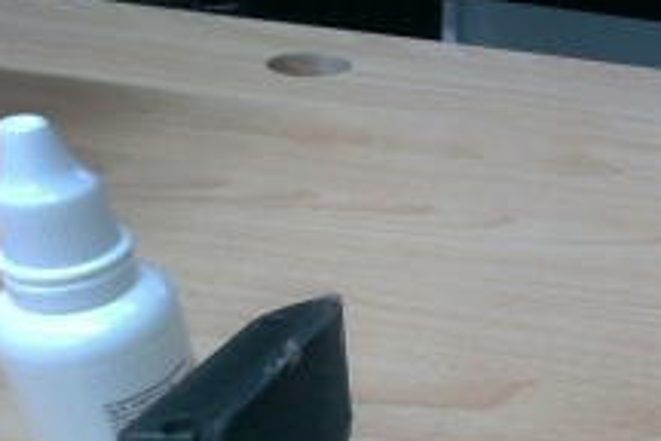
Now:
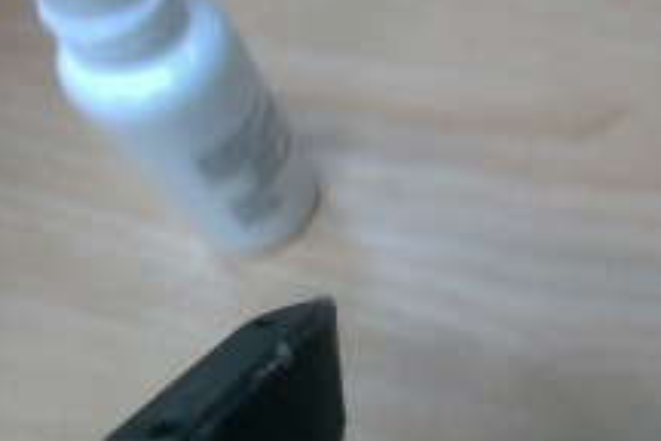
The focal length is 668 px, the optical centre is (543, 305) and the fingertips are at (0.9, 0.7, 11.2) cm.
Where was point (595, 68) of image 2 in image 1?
[492, 355]
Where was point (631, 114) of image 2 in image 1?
[528, 390]
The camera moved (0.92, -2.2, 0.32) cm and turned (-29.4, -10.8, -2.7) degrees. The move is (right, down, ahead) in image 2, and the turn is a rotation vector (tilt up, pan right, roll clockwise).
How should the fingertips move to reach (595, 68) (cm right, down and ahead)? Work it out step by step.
Match in image 1: (492, 355)
Lens distortion: small
Corrected for the turn = (492, 355) rotated by (29.4, 10.8, 2.7) degrees = (629, -9)
Disparity in y = -9 - 68 = -77 px
Pixels from centre = -9 - 305 = -314 px
Depth = (focal length * move down - pixels from centre * move ahead) / disparity = (668 * (-2.2) - (-314) * 0.32) / (-77) = (-1469.6 - (-100.48)) / (-77) = -1369.12 / (-77) = 17.8 cm
Right of the camera = (x - centre x) * depth / focal length = (595 - 543) * 17.8 / 668 = 1.4 cm
Down from the camera = (y - centre y) * depth / focal length = (68 - 305) * 17.8 / 668 = -6.3 cm
Offset = (right, down, depth) - fingertips = (1.4, -6.3, 17.8) - (0.9, 0.7, 11.2) = (0.5, -7.0, 6.6) cm
Between the fingers? no
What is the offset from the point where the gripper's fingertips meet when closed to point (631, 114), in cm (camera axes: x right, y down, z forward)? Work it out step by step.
Match in image 1: (528, 390)
Lens distortion: small
Corrected for the turn = (528, 390) rotated by (29.4, 10.8, 2.7) degrees = (666, 33)
Disparity in y = 33 - 114 = -81 px
Pixels from centre = 33 - 305 = -272 px
Depth = (focal length * move down - pixels from centre * move ahead) / disparity = (668 * (-2.2) - (-272) * 0.32) / (-81) = (-1469.6 - (-87.04)) / (-81) = -1382.56 / (-81) = 17.1 cm
Right of the camera = (x - centre x) * depth / focal length = (631 - 543) * 17.1 / 668 = 2.3 cm
Down from the camera = (y - centre y) * depth / focal length = (114 - 305) * 17.1 / 668 = -4.9 cm
Offset = (right, down, depth) - fingertips = (2.3, -4.9, 17.1) - (0.9, 0.7, 11.2) = (1.4, -5.6, 5.9) cm
Between the fingers? no
